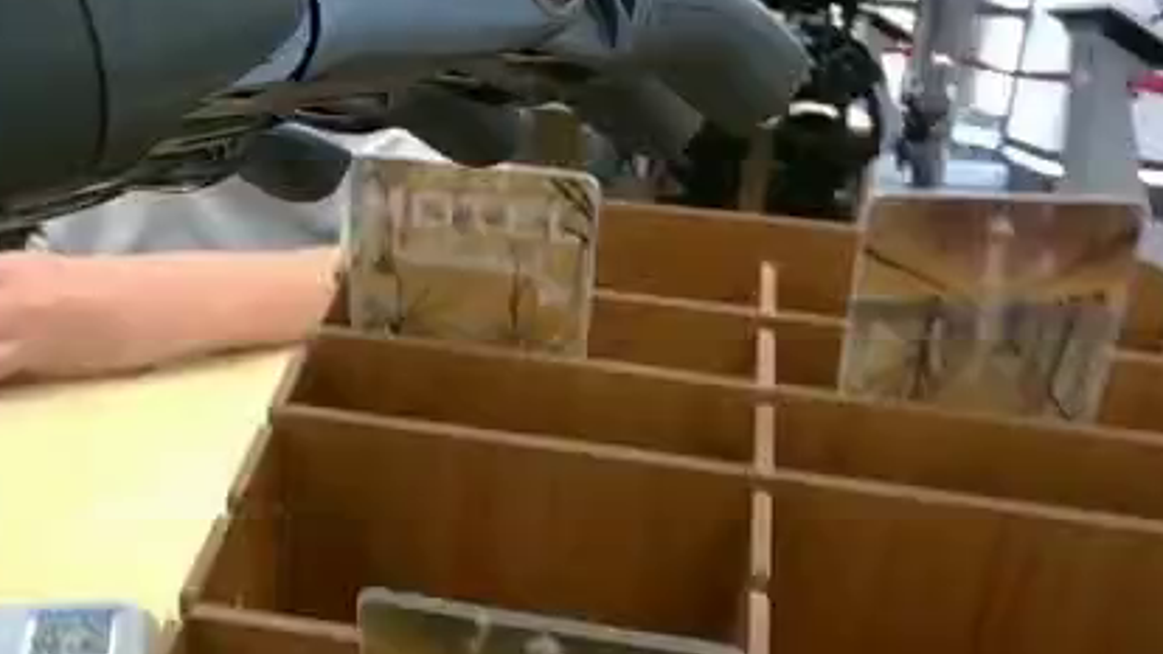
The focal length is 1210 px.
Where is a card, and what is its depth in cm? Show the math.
Position in the image: (470, 239)
Edge pixels: (347, 241), (593, 264)
Size in the image = √((593 − 347)² + (264 − 241)²) = 247 px
Physical size ≈ 5.3 cm
Distance = focal length × physical size ÷ size in the image = 1210 × 5.3 ÷ 247 = 26.0 cm
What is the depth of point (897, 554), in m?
0.23
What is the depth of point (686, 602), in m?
0.24
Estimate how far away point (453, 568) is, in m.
0.24
